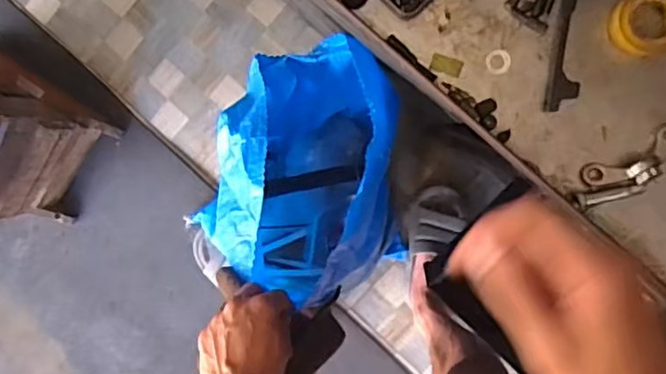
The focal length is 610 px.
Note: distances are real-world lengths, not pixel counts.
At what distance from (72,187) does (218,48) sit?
45.8cm

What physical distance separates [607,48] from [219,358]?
1.336ft

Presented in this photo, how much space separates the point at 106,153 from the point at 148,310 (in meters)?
0.376

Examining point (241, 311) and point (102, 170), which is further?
point (102, 170)

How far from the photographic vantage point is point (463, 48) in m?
0.423

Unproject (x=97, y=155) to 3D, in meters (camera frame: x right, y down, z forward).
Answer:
(-0.538, -0.071, 1.345)

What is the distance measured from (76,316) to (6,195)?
385 millimetres

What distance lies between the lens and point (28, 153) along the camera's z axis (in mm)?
1098

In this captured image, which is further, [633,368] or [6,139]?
[6,139]

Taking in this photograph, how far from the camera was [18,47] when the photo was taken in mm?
1374

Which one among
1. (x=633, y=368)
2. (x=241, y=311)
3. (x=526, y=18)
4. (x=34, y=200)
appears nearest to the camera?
(x=633, y=368)

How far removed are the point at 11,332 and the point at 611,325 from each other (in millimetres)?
1520

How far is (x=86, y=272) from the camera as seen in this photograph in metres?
1.368

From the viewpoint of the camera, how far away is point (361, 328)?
1363mm

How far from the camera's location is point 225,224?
847mm

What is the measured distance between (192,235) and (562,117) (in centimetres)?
104.8

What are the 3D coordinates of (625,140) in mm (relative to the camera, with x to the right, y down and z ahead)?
(188, -31, 420)

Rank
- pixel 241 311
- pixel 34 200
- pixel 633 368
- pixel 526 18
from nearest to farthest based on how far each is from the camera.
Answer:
pixel 633 368
pixel 526 18
pixel 241 311
pixel 34 200

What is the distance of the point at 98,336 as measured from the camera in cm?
139.4

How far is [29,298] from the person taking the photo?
1355 millimetres

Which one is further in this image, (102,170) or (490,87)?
(102,170)

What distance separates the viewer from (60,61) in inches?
55.85

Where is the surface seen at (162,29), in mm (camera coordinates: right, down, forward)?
(-384, -353, 1324)
